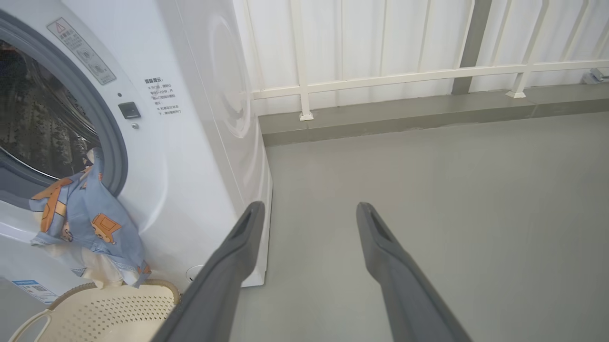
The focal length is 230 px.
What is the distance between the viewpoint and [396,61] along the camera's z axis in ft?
3.778

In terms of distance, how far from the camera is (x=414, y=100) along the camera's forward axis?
130.2cm

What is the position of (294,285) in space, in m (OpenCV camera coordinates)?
(-0.021, 0.237, 0.582)

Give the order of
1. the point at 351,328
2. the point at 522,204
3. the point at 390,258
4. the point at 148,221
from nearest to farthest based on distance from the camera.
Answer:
the point at 390,258
the point at 148,221
the point at 351,328
the point at 522,204

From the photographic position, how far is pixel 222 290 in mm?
64

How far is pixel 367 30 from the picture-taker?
106.7 cm

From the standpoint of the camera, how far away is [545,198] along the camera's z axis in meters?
0.708

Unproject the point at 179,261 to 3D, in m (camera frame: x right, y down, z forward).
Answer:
(-0.256, 0.149, 0.485)

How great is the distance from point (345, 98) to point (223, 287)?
4.543 feet

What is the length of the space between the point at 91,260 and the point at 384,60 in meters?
1.310

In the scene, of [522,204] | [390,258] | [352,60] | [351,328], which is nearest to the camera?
[390,258]

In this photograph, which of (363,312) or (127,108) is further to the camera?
(363,312)

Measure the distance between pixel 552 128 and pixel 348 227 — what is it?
1157 millimetres

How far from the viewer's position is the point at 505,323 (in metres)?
0.452

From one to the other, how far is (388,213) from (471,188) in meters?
0.318

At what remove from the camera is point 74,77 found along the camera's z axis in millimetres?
285

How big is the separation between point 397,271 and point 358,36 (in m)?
1.278

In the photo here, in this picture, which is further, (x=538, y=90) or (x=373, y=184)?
(x=538, y=90)

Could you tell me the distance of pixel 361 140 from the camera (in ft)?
3.748

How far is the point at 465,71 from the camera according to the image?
3.747 ft

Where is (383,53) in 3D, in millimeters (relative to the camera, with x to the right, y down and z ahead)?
(394, -664, 1115)

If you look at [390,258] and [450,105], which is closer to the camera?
[390,258]

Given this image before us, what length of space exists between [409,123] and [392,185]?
488 mm
